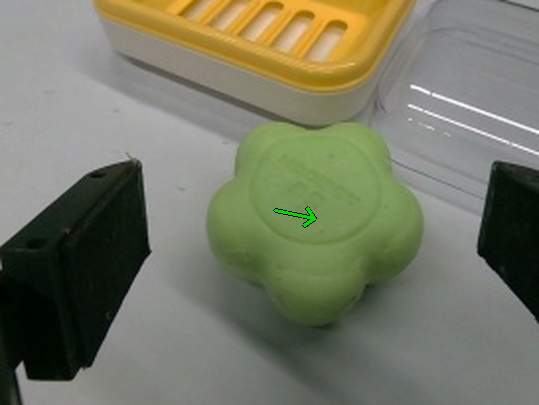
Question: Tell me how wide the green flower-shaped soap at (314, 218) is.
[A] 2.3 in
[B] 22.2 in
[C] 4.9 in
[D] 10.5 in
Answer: A

